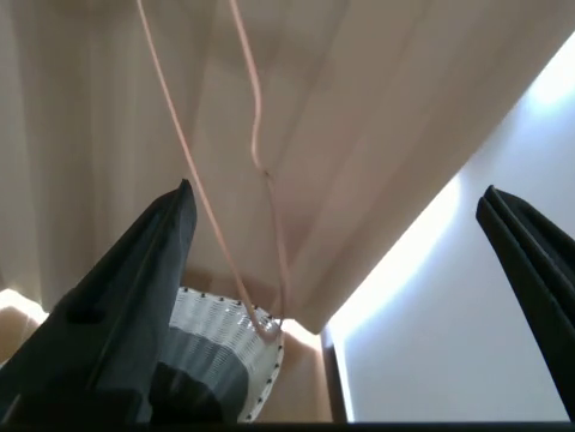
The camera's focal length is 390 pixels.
<question>As seen in the photo, which lies farther from the camera: the spot at pixel (371, 325) or the spot at pixel (532, 159)? Answer in JSON.</question>
<answer>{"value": "spot at pixel (371, 325)"}</answer>
<question>Determine whether the spot at pixel (256, 339) is positioned at a distance of less than 50 cm from the camera. Answer in JSON.</question>
<answer>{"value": false}</answer>
<question>camera to the spot at pixel (503, 325) distance pls
Report lengths in centimetres. Answer in JSON.</question>
<answer>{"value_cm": 61.1}</answer>
<question>Less than 100 cm from the camera: is that where the spot at pixel (44, 96) is? Answer in JSON.</question>
<answer>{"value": true}</answer>
<question>does the spot at pixel (457, 181) exceed 100 cm in distance from the camera
Answer in JSON.</question>
<answer>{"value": false}</answer>
<question>Camera distance of the spot at pixel (17, 265)? Report lengths in centimetres. Answer in JSON.</question>
<answer>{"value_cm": 89.0}</answer>
<question>how far is the spot at pixel (457, 181) from the spot at pixel (44, 96) in real life
Report lengths in centimetres. Answer in JSON.</question>
<answer>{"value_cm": 69.4}</answer>
